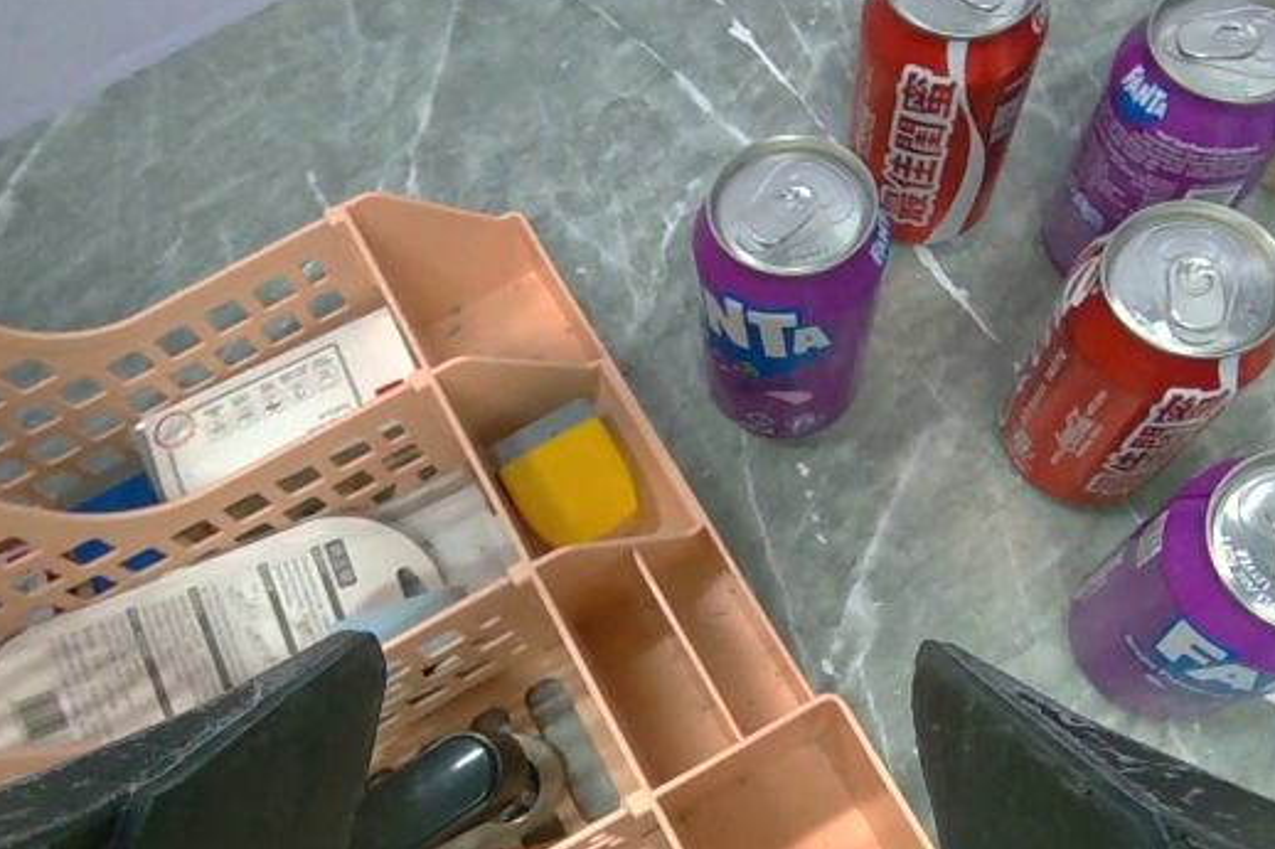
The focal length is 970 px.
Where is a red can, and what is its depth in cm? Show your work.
Position in the image: (956, 13)
Endpoints: (858, 83), (1022, 100)
Span in the image = sqrt((1022 - 858)**2 + (100 - 83)**2) = 165 px
True span ~ 5.9 cm
Depth = focal length * true span / span in the image = 970 * 5.9 / 165 = 34.7 cm
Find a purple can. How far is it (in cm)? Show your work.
Position in the image: (1212, 82)
Endpoints: (1108, 79), (1252, 186)
Span in the image = sqrt((1252 - 1108)**2 + (186 - 79)**2) = 179 px
True span ~ 6.2 cm
Depth = focal length * true span / span in the image = 970 * 6.2 / 179 = 33.6 cm
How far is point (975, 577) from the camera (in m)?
0.378
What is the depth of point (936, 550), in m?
0.383
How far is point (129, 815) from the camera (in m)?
0.083
